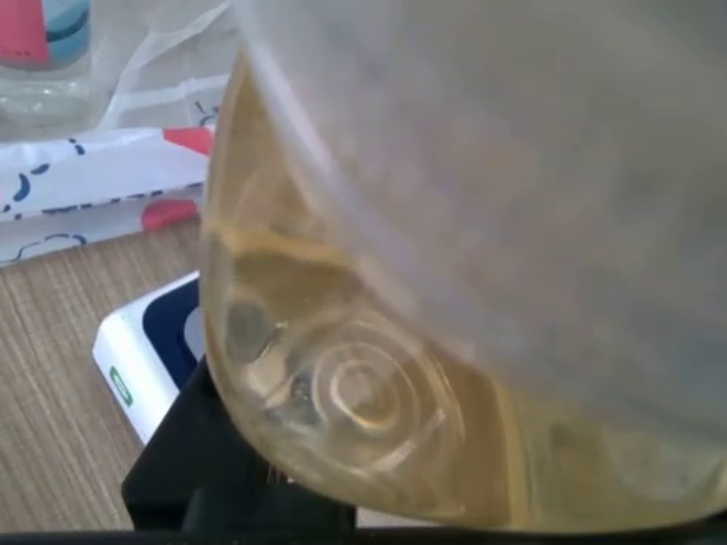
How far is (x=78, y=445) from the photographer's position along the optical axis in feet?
0.691

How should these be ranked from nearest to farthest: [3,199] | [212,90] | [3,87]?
[3,199] → [3,87] → [212,90]

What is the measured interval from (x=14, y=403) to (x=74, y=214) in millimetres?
83

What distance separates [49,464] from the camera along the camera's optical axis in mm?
204

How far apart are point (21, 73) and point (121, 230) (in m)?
0.086

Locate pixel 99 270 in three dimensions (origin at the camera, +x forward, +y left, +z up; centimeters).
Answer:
(24.3, 12.9, 0.1)

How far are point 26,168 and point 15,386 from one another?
9.3 centimetres

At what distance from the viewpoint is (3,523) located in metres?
0.191

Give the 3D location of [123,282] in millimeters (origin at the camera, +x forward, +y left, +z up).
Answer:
(245, 118, -5)

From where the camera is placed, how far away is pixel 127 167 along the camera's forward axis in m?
0.201

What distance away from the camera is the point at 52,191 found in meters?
0.193

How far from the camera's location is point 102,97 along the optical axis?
273 mm

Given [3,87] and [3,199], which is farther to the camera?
[3,87]

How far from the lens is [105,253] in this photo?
0.810 feet

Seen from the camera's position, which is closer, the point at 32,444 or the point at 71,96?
the point at 32,444

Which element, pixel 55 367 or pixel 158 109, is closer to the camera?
pixel 55 367

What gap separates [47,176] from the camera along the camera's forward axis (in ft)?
0.614

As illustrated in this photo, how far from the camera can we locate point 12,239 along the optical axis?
0.673 feet

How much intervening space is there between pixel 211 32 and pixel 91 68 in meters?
0.080

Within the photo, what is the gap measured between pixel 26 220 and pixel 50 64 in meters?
0.084

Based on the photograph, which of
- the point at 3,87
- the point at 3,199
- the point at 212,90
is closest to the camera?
the point at 3,199

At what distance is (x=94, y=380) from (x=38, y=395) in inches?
0.83

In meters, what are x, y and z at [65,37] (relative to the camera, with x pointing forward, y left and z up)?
(0.223, 0.134, 0.106)
